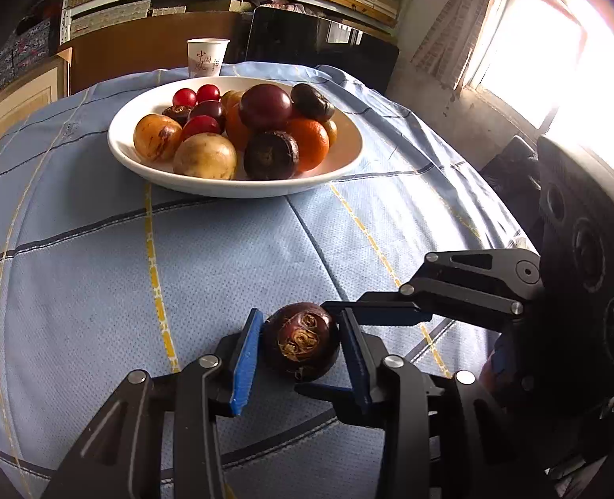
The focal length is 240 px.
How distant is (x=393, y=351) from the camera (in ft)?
0.456

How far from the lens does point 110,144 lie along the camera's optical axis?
127 mm

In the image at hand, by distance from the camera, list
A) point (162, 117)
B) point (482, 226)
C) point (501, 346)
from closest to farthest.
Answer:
point (501, 346) < point (162, 117) < point (482, 226)

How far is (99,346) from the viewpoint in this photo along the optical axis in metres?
0.088

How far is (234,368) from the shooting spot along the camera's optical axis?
0.074 meters

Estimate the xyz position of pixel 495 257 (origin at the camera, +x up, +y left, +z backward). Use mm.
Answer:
(-4, -110, -111)

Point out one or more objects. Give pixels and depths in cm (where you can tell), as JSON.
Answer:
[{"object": "blue checked tablecloth", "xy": [78, 272]}, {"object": "dark brown fruit", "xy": [300, 341], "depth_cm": 10.6}, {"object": "paper cup", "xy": [207, 58], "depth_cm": 27.7}, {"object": "white bowl", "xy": [233, 187], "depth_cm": 13.5}]

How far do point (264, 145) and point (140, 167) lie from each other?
0.085 meters

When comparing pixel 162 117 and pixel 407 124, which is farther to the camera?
pixel 407 124

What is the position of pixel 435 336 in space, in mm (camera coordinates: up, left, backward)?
(-63, -95, -155)

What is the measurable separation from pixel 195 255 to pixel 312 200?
0.343 feet

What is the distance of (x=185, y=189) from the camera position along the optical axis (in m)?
0.138

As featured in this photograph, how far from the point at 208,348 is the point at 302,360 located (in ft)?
0.163

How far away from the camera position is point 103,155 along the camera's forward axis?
16.7cm

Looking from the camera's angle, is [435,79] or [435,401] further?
[435,79]

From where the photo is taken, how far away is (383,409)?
0.063 metres

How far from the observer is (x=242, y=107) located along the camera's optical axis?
0.494ft

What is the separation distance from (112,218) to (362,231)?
0.637 feet
